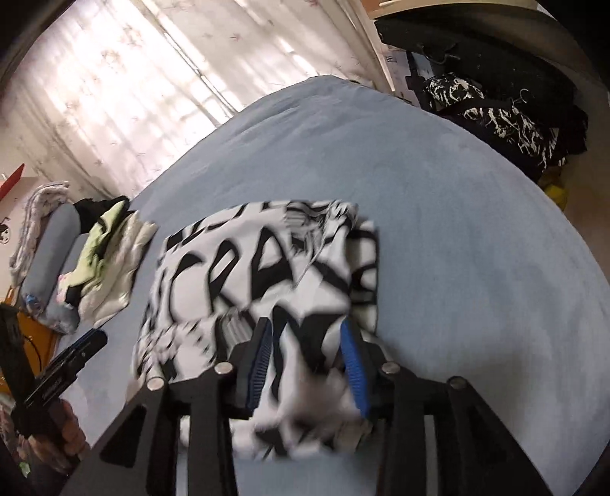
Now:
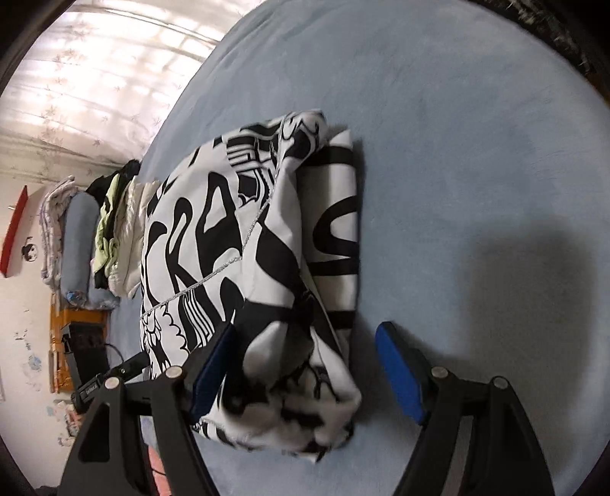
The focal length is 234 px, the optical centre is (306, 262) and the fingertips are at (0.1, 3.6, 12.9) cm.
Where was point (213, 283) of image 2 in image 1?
[263, 308]
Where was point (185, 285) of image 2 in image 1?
[227, 308]
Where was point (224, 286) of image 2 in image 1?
[275, 311]
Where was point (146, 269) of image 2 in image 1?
[172, 290]
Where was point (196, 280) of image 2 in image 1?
[242, 304]
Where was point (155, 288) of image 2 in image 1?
[184, 307]
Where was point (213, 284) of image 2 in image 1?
[263, 308]
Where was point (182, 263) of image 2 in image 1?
[229, 289]
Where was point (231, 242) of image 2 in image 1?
[283, 280]
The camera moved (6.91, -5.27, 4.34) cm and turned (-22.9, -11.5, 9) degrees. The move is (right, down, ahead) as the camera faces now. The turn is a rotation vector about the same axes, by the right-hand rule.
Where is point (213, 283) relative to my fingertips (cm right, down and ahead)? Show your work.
Same point in image 1: (263, 308)
Lens distortion: small
Corrected for the turn = (263, 308) rotated by (22.9, 11.5, -9) degrees = (311, 216)
Parallax in x = 311 - 213 = 98 px
Pixels from centre = 311 - 306 = 5 px
Depth = (focal length * move right - pixels from centre * move ahead) / parallax = (234 * 6.91 - 5 * 4.34) / 98 = (1616.94 - 21.7) / 98 = 1595.24 / 98 = 16.3 cm
Right of the camera ~ -6.8 cm
Down from the camera ~ 1.6 cm
Offset = (right, down, depth) - fingertips = (-6.8, 1.6, 16.3) - (0.1, 3.6, 12.9) = (-6.9, -2.0, 3.4) cm
Would closing now pinch that exact spot? no
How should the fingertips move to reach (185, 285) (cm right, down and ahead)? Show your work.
Same point in image 1: (227, 308)
Lens distortion: too large to triangulate
Depth ~ 17.1 cm
Right of the camera ~ -9.8 cm
Down from the camera ~ 1.9 cm
Offset = (right, down, depth) - fingertips = (-9.8, 1.9, 17.1) - (0.1, 3.6, 12.9) = (-9.9, -1.7, 4.2) cm
Would closing now pinch that exact spot? no
